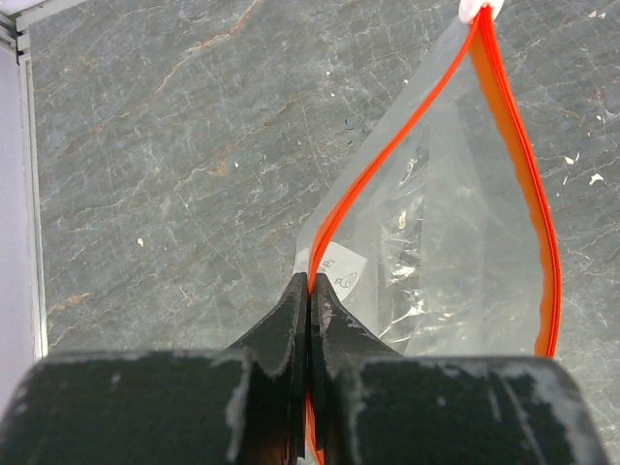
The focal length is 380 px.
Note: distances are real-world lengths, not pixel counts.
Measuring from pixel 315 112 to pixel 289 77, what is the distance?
0.050m

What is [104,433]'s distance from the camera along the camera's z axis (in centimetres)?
2.9

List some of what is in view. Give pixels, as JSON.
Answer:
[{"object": "clear zip-top bag", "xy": [446, 241]}]

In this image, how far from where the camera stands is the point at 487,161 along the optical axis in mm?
346

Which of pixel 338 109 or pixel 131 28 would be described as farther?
pixel 131 28

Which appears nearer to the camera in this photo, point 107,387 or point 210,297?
point 107,387

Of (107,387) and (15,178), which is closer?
(107,387)

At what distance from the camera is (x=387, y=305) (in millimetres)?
348

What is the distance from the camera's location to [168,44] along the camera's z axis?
1.446 feet

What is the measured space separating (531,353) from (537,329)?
0.066ft

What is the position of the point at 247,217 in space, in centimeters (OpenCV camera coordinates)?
(-7.1, -1.5, 39.3)

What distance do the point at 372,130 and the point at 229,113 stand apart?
158 mm

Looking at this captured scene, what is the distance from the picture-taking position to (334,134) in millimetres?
375

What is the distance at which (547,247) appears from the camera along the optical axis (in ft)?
1.044

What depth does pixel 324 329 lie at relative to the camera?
9.0cm

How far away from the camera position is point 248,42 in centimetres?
41.1

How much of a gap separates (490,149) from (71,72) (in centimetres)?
51.0

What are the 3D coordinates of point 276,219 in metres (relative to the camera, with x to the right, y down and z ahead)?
(-0.040, -0.013, 0.384)
